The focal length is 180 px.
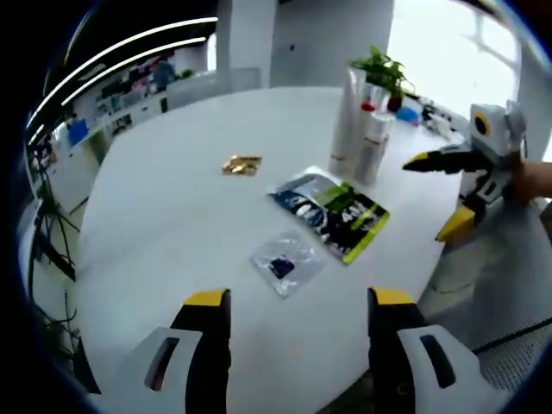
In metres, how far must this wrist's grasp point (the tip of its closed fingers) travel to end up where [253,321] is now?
0.070

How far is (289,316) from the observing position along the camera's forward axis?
6.16 inches

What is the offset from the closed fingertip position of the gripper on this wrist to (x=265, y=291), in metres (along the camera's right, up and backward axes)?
(-0.027, -0.029, -0.049)

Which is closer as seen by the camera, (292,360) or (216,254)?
(292,360)

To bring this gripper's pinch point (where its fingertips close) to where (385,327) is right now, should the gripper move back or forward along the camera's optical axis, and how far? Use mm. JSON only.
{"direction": "back", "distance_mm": 60}

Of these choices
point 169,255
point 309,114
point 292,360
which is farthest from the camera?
point 309,114

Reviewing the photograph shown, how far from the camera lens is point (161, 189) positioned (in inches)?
10.57

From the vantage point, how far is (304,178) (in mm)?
299

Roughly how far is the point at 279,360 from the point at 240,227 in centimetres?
16.2

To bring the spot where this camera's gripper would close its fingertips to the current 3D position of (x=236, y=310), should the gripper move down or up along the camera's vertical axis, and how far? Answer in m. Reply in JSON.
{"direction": "down", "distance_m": 0.046}

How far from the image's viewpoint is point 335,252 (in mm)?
208

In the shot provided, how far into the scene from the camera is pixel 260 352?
0.129 meters

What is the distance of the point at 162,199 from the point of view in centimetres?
25.2

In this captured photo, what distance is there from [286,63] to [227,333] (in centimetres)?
321.8

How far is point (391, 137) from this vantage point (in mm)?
505

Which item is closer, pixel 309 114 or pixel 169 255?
pixel 169 255

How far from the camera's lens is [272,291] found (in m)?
0.173

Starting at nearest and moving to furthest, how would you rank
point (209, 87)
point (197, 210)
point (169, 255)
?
1. point (169, 255)
2. point (197, 210)
3. point (209, 87)

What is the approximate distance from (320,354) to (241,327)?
7.8 cm

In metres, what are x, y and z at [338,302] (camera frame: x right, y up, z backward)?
(0.045, -0.092, -0.168)

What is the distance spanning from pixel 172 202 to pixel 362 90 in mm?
353

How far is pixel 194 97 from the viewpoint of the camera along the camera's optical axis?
2.806 ft

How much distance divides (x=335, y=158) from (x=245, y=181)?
0.157m

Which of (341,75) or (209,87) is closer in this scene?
(209,87)

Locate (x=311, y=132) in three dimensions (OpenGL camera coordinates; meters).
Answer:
(0.046, 0.211, -0.450)

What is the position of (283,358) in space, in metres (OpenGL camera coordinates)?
(-0.010, -0.131, -0.126)

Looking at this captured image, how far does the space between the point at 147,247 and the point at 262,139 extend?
33.3cm
